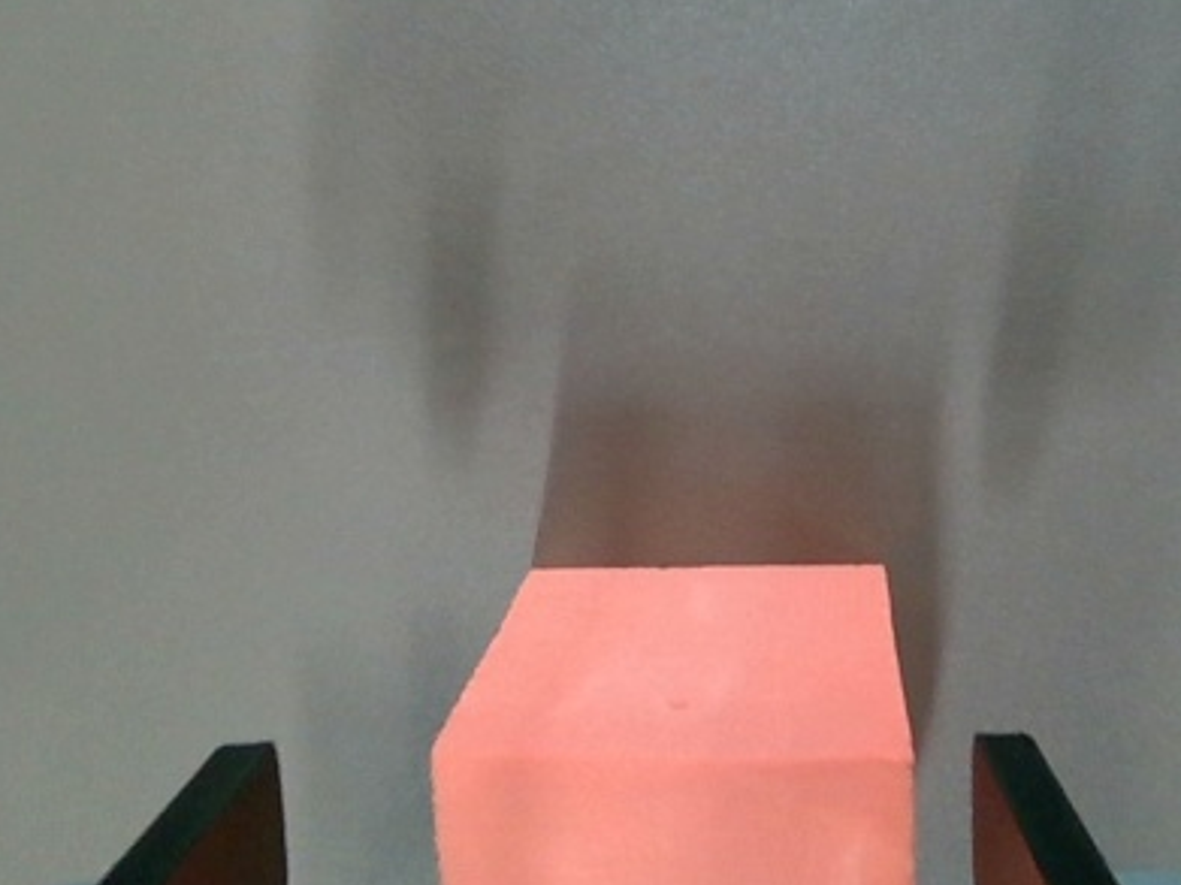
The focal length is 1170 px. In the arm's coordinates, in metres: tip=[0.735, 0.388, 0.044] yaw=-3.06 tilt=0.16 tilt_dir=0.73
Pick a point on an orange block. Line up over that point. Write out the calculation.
Orange block: pixel (675, 759)
Where the gripper would land: (627, 759)
Gap right in the picture ≈ 0.009 m
Gap up in the picture ≈ 0.010 m
Picture right, in the arm's axes = (cos(yaw), sin(yaw)) = (cos(-3.06), sin(-3.06)) = (-0.997, -0.082)
Picture up, in the arm's axes = (-sin(yaw), cos(yaw)) = (0.082, -0.997)
Move = gap right · picture right + gap up · picture up = 0.009 · (-0.997, -0.082) + 0.010 · (0.082, -0.997) = (-0.008, -0.011) m
New position = tip + move = (0.735, 0.388) + (-0.008, -0.011) = (0.727, 0.377) m
Length of the move = √((-0.008)² + (-0.011)²) = 0.014 m
Lined up before moving (within 0.02 m)? 0.014 < 0.02, so yes
